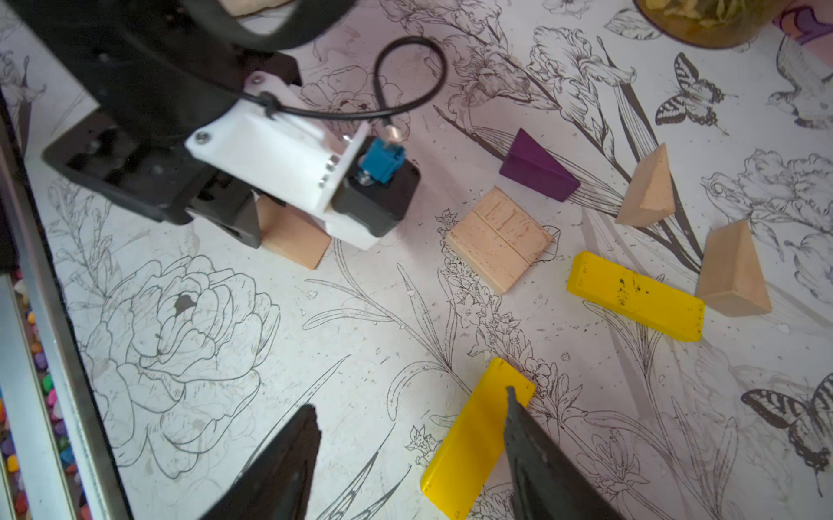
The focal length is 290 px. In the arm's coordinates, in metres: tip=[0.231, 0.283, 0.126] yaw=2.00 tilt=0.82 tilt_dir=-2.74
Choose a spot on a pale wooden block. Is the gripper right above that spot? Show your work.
Pale wooden block: at (730, 284)
Spot straight below the gripper: (407, 394)
Error right in the image ≈ 0.226 m
Error up in the image ≈ 0.069 m
Image right, in the arm's axes = (cos(yaw), sin(yaw)) = (cos(2.00), sin(2.00)) = (-0.416, 0.909)
Image up, in the arm's axes = (-sin(yaw), cos(yaw)) = (-0.909, -0.416)
Move = error right × image right + error up × image up = 0.226 × (-0.416, 0.909) + 0.069 × (-0.909, -0.416) = (-0.157, 0.177) m
New position = tip + move = (0.231, 0.283) + (-0.157, 0.177) = (0.074, 0.460) m
Length of the move = √((-0.157)² + 0.177²) = 0.237 m
Lined up (within 0.02 m)? 0.237 ≥ 0.02, so no
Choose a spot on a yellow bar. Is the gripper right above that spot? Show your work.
Yellow bar: at (629, 293)
Spot straight below the gripper: (407, 394)
Error right in the image ≈ 0.162 m
Error up in the image ≈ 0.066 m
Image right, in the arm's axes = (cos(yaw), sin(yaw)) = (cos(2.00), sin(2.00)) = (-0.416, 0.909)
Image up, in the arm's axes = (-sin(yaw), cos(yaw)) = (-0.909, -0.416)
Move = error right × image right + error up × image up = 0.162 × (-0.416, 0.909) + 0.066 × (-0.909, -0.416) = (-0.127, 0.120) m
New position = tip + move = (0.231, 0.283) + (-0.127, 0.120) = (0.104, 0.403) m
Length of the move = √((-0.127)² + 0.120²) = 0.175 m
Lined up (within 0.02 m)? 0.175 ≥ 0.02, so no
